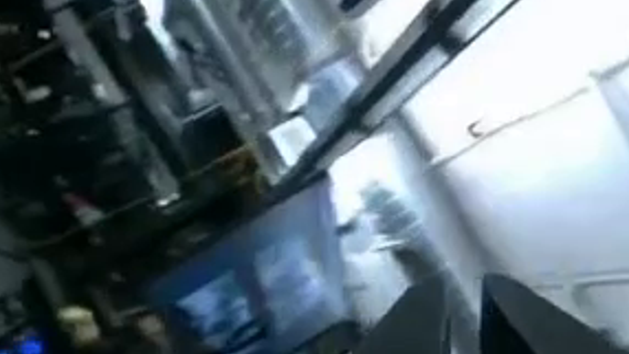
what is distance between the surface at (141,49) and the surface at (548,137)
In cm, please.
267.1 cm
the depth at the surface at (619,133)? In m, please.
2.765 m
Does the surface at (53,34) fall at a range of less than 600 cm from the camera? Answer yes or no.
yes
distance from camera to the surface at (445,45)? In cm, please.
223.1 cm
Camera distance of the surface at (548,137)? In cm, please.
319.0 cm
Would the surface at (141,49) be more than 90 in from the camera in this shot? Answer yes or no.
yes
